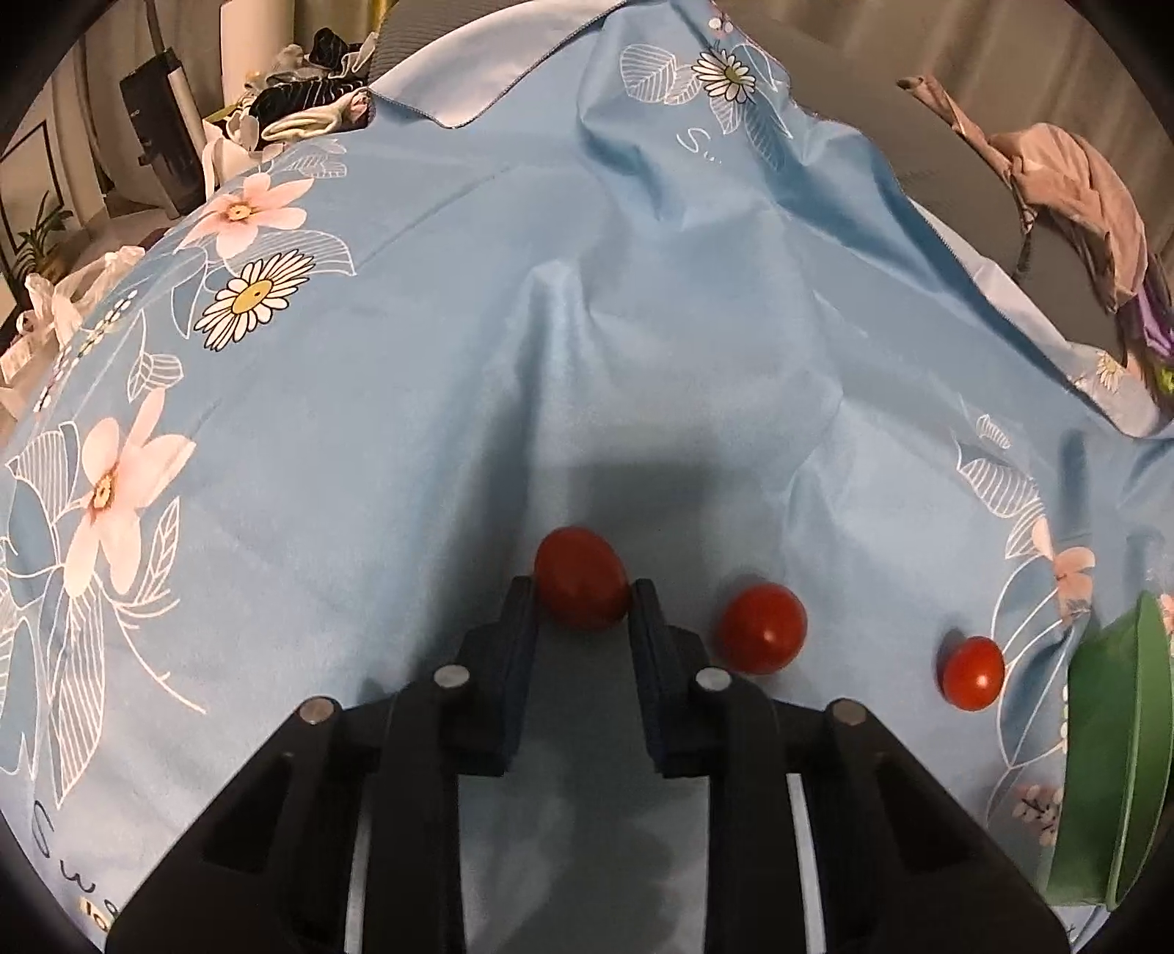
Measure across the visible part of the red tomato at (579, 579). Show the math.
Actual size ≈ 2.9 cm
Edges: (561, 528), (598, 629)
Apparent size = √((598 - 561)² + (629 - 528)²) = 108 px
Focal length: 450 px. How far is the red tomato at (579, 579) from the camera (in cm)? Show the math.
Depth = focal length · actual size / apparent size = 450 · 2.9 / 108 = 12.1 cm
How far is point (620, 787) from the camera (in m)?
0.102
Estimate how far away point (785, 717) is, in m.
0.073
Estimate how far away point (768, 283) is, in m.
0.177
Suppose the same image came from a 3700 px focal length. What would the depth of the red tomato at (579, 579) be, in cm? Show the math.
Depth = focal length · actual size / apparent size = 3700 · 2.9 / 108 = 99.4 cm
